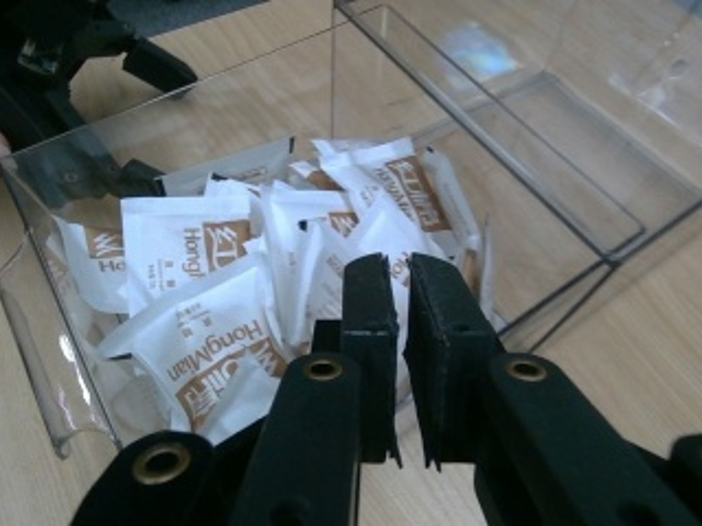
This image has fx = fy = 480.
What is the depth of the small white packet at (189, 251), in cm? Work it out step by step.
Physical size ≈ 4.4 cm
Opposite edges: (126, 256), (245, 248)
Size in the image = √((245 - 126)² + (256 - 248)²) = 119 px
Distance from the camera = focal length · physical size / size in the image = 480 · 4.4 / 119 = 17.7 cm
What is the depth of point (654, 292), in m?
0.26
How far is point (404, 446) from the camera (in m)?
0.21
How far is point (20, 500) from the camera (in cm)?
19.7
